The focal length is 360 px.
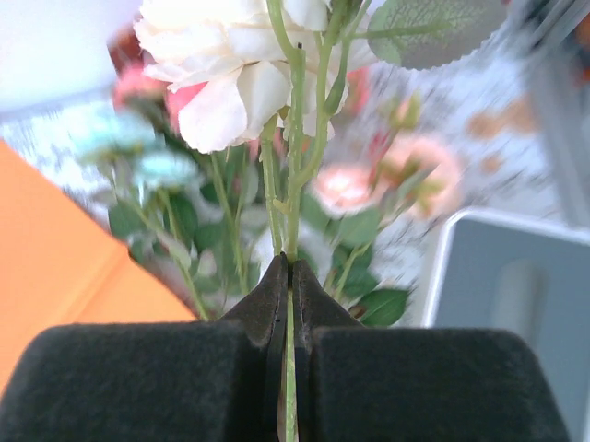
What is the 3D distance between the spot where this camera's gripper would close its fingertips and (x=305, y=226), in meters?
0.20

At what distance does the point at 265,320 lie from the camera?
0.08 m

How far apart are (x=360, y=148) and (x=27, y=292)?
14.75 inches

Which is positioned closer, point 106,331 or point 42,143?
point 106,331

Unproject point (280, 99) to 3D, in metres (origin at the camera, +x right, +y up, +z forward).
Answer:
(-0.005, 0.040, 0.120)

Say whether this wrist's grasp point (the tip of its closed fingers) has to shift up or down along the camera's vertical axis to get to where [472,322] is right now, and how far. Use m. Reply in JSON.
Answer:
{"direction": "down", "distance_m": 0.056}

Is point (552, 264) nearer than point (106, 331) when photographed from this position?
No

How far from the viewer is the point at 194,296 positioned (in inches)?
13.26

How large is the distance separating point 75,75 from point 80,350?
1.447 feet

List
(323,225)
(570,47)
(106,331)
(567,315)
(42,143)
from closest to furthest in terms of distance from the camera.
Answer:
(106,331)
(567,315)
(323,225)
(570,47)
(42,143)

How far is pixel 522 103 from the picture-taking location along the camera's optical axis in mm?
339

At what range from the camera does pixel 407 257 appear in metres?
0.33

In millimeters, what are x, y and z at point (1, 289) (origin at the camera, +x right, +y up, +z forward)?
(-312, -74, 379)

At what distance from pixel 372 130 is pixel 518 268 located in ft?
0.58

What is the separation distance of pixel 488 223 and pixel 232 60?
0.764 ft

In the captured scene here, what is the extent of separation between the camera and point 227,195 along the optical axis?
1.119 ft

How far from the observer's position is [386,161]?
0.31 meters

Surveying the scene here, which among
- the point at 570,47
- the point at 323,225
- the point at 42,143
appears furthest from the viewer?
the point at 42,143

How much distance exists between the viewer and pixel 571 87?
350 mm

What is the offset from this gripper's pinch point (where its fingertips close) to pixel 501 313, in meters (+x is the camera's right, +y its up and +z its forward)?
(0.150, -0.049, 0.113)

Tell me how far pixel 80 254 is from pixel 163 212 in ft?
0.38

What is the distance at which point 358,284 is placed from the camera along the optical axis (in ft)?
1.04

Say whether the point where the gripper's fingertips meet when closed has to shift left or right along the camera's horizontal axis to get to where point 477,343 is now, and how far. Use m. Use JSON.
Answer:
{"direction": "right", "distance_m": 0.019}

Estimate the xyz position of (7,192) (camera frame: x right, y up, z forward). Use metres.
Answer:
(-0.318, 0.029, 0.395)

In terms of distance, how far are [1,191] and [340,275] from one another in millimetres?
381

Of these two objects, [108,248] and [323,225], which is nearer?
[323,225]

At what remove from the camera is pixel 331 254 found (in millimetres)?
331
